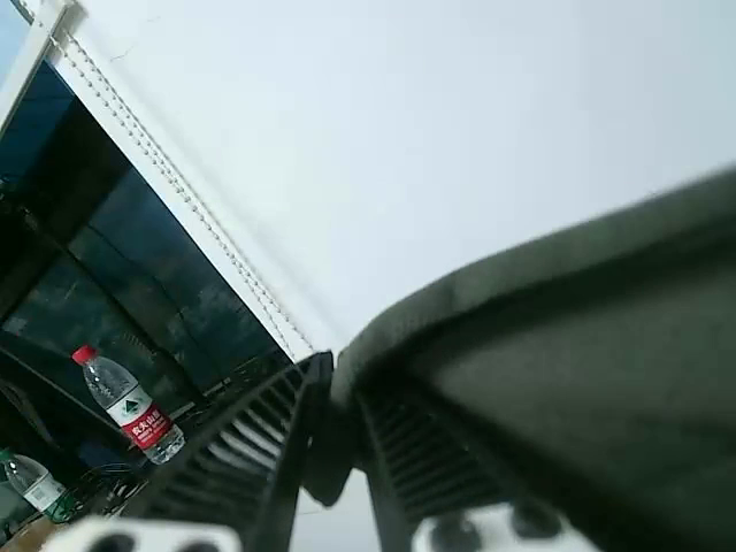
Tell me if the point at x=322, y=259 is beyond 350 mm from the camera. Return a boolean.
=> true
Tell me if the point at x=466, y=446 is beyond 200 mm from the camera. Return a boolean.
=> false
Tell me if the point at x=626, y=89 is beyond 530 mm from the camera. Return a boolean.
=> false
